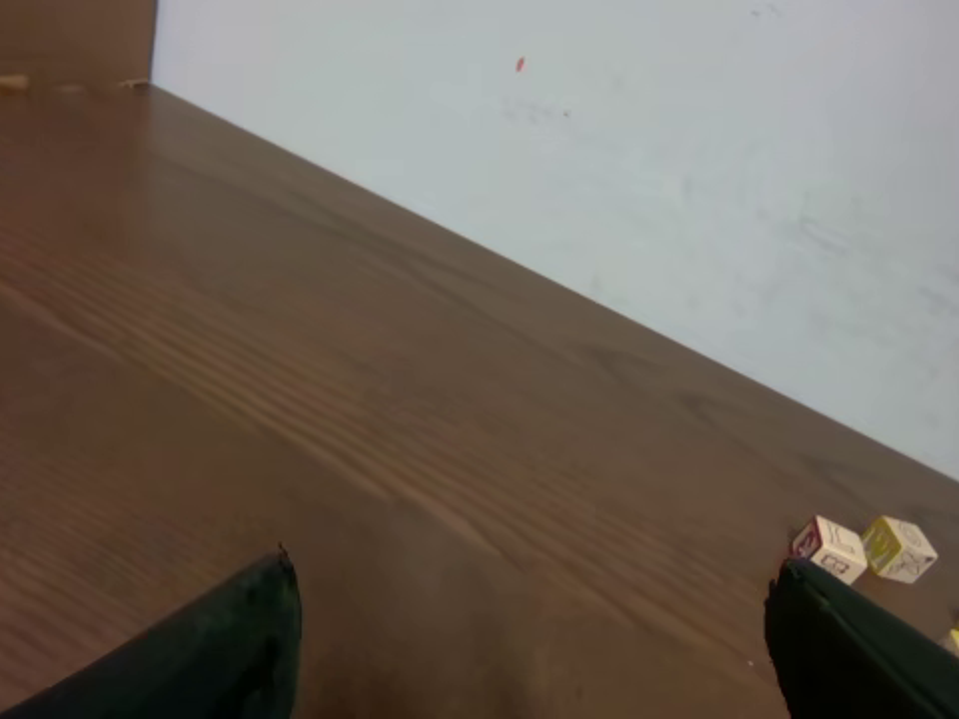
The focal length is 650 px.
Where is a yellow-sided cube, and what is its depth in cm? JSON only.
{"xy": [902, 556], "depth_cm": 41.8}
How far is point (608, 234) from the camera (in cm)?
58.1
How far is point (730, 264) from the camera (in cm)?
56.6
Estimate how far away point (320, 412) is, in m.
0.35
